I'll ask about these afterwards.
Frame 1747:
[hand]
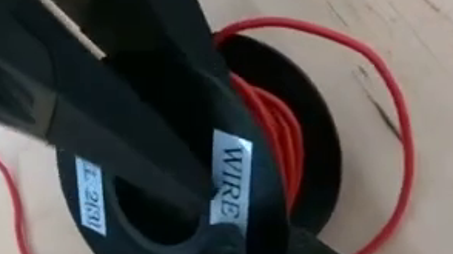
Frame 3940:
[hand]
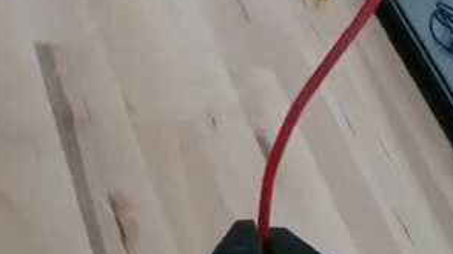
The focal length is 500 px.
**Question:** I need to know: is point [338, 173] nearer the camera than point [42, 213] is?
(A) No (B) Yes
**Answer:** (A)

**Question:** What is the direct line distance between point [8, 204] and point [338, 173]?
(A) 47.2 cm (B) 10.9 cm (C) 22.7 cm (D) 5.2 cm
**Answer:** (C)

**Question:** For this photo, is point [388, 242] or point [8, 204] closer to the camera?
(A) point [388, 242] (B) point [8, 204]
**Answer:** (B)

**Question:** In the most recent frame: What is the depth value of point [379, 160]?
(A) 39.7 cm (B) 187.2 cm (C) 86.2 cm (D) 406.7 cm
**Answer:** (A)

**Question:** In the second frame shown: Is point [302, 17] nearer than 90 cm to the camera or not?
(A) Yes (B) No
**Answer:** (A)

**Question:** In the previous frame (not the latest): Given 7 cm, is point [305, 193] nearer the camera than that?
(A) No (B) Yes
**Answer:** (A)

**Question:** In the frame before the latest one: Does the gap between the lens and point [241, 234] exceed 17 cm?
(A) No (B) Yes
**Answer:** (A)

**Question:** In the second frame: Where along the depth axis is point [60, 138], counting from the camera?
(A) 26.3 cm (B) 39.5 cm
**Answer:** (A)

